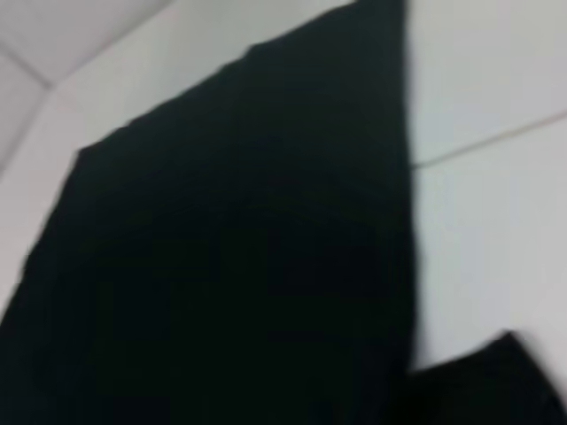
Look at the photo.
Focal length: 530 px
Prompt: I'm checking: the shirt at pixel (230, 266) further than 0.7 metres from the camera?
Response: nope

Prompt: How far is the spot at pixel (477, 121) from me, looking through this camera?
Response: Maybe 0.360 metres.

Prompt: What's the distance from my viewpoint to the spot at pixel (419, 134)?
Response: 0.387 metres or so.

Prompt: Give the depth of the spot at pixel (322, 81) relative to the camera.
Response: 0.498 metres, roughly.

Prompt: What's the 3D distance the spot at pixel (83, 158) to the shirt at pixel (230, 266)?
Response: It's about 0.431 metres.

